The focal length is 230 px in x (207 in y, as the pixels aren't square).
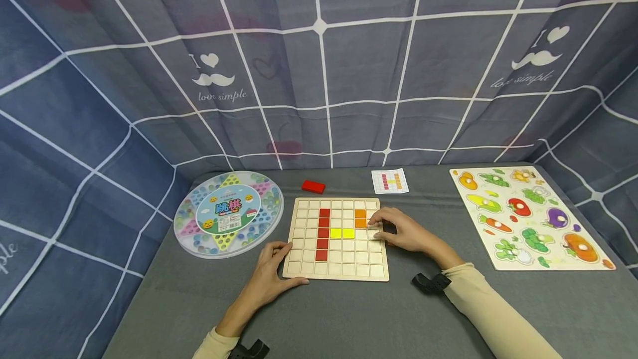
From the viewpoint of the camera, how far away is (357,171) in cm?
67.8

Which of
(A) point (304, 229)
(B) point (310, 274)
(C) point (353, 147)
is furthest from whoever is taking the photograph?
(C) point (353, 147)

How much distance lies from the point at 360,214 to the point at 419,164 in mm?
263

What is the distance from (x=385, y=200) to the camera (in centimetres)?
60.3

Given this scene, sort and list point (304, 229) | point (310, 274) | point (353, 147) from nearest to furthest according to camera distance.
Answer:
point (310, 274), point (304, 229), point (353, 147)

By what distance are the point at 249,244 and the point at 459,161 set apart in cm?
62.2

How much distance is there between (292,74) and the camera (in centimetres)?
44.7

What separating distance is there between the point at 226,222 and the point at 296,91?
0.385 metres

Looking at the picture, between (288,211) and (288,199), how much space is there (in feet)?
0.138

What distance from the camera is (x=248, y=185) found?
25.82 inches

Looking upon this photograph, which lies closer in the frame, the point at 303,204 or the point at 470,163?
the point at 303,204

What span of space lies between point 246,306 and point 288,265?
0.399 ft

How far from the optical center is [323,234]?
0.547 meters

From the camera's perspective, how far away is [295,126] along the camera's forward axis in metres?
0.575

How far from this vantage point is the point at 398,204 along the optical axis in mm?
590

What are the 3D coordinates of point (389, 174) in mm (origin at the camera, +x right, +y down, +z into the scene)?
(194, -14, 658)

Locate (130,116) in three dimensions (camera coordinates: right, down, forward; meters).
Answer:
(-0.447, -0.164, 0.539)

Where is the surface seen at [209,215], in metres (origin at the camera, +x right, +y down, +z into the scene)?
(-0.289, 0.104, 0.592)

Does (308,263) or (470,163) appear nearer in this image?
(308,263)

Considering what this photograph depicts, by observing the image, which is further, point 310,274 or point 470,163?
point 470,163

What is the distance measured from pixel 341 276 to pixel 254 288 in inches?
6.84

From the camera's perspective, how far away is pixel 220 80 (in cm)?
47.4

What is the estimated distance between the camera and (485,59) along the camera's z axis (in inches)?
16.97
